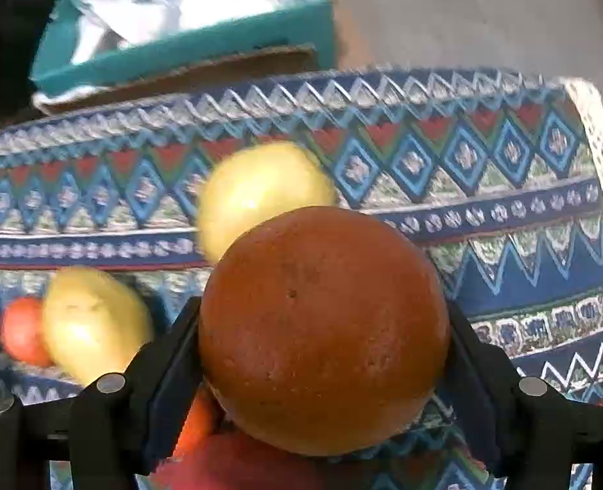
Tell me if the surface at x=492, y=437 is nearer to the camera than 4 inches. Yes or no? Yes.
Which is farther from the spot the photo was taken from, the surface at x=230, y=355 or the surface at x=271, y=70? The surface at x=271, y=70.
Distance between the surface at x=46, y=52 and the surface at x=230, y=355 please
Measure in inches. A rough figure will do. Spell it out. Nineteen inches.
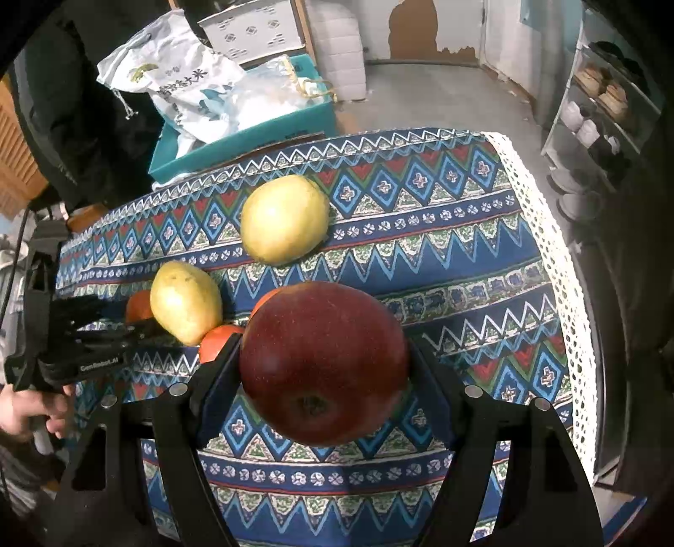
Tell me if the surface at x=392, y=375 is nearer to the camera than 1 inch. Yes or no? No.
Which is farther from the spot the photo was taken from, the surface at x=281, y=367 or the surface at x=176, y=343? The surface at x=176, y=343.
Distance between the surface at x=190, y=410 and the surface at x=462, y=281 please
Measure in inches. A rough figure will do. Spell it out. Eight inches.
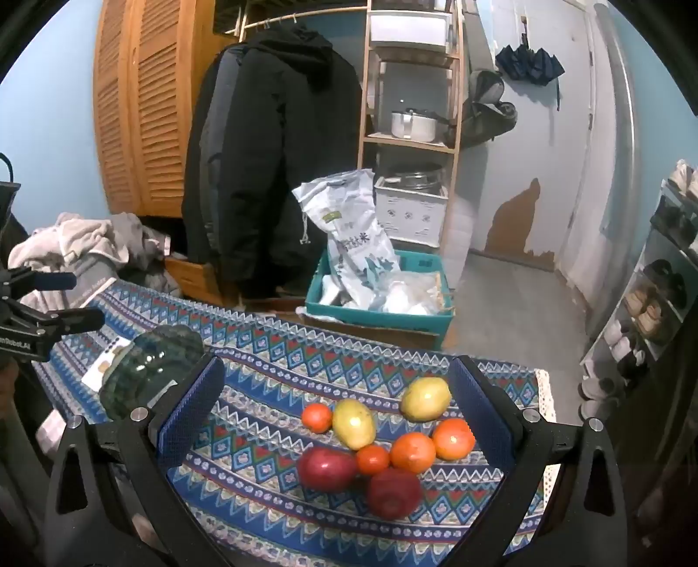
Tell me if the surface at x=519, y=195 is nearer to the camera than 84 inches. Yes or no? Yes.
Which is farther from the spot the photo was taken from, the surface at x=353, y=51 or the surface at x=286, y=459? The surface at x=353, y=51.
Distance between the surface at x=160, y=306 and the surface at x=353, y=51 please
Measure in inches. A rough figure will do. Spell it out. Forty-four inches.
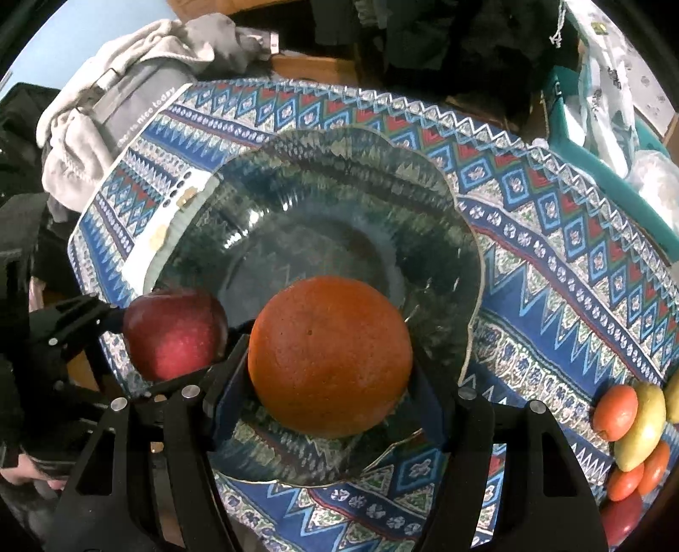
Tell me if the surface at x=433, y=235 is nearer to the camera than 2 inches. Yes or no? No.
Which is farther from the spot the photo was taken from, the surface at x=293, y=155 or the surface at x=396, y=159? The surface at x=293, y=155.
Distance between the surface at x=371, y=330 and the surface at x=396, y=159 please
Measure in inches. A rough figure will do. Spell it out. Five inches.
